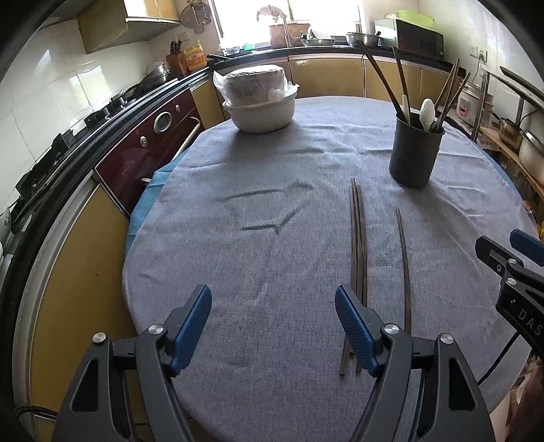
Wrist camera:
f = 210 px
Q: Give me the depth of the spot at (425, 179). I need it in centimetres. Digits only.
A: 25.4
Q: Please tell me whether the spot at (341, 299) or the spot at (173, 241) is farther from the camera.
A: spot at (173, 241)
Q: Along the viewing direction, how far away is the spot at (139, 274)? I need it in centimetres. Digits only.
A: 25.8
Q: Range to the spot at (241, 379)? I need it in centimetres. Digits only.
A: 16.3
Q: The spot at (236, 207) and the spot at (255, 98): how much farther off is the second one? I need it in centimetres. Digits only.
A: 6.5
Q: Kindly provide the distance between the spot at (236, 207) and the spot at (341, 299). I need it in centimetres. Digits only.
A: 23.1
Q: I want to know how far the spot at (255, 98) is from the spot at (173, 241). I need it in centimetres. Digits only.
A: 32.4
